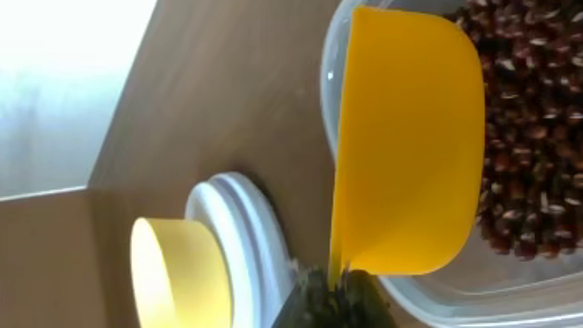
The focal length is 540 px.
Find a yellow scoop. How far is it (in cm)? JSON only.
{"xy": [412, 97], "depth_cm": 10.9}
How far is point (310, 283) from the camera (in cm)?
8.5
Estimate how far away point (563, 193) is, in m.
0.168
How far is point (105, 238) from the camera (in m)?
1.024
